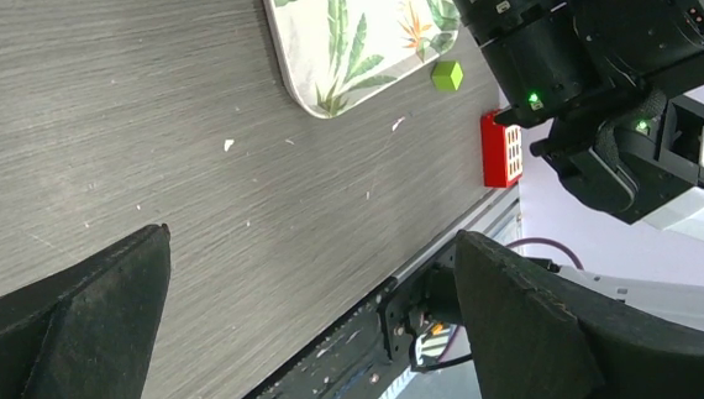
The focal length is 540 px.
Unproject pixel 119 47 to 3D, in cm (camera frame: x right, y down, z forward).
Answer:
(-13.9, -9.0, 30.4)

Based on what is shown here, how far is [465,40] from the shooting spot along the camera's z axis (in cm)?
67.8

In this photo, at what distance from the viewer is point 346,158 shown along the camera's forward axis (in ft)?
1.627

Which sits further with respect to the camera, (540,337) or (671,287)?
(671,287)

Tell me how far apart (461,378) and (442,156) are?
30.7cm

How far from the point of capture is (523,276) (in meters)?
0.106

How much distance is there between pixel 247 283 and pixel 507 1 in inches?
10.40

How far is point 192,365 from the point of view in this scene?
370 mm

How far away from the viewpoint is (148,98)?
32.3 cm

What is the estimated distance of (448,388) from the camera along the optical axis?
70.6 centimetres

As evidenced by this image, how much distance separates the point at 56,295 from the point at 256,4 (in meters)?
0.342

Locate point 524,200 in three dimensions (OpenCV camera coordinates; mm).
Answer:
(273, 1, 869)

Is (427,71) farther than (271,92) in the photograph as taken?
Yes

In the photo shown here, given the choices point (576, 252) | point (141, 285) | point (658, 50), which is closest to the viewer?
point (141, 285)

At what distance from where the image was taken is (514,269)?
4.31 inches

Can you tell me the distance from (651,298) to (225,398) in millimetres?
363

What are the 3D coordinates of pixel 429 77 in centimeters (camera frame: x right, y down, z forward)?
(8.7, -14.0, 60.7)

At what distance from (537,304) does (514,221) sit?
0.792 metres

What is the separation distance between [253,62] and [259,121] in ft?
0.147

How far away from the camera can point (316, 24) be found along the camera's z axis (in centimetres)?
43.8

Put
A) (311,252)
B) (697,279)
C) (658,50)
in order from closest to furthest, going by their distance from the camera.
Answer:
(658,50) < (311,252) < (697,279)

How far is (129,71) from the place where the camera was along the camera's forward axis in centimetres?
31.0

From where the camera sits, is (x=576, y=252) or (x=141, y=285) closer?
(x=141, y=285)
